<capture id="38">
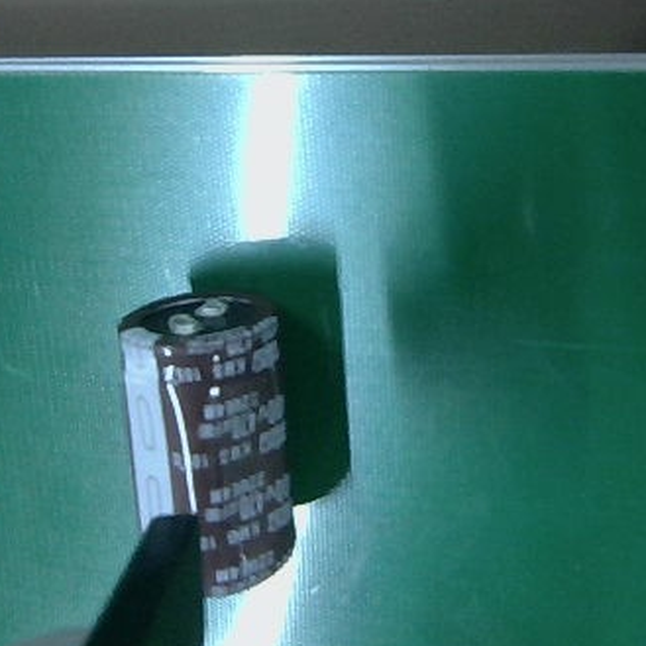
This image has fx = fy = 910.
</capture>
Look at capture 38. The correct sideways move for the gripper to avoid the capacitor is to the right.
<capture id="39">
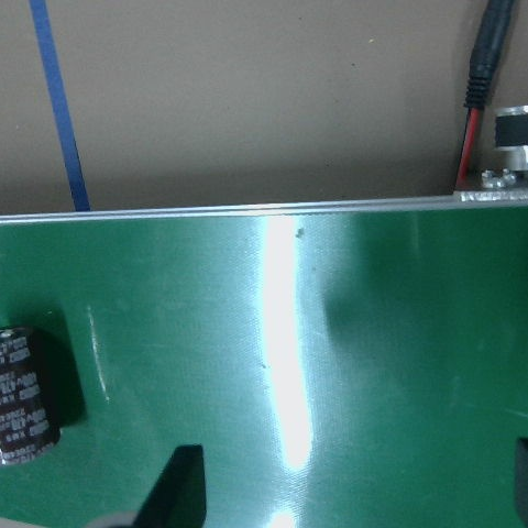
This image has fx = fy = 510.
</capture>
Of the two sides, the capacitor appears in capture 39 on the left.
